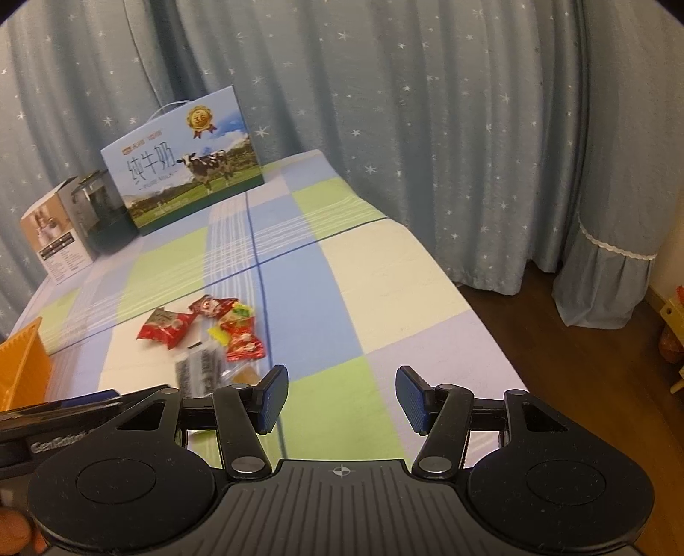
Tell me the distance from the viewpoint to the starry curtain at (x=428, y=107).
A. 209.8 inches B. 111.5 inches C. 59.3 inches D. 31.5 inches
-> D.
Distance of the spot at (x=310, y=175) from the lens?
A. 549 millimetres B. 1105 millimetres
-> A.
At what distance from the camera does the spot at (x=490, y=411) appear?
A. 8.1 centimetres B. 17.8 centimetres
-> A.
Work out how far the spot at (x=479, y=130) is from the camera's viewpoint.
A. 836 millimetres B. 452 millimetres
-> A.
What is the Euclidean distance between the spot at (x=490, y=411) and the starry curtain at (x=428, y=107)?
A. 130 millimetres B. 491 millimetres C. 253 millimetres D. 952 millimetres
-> D.
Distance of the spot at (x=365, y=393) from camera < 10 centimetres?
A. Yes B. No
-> B.
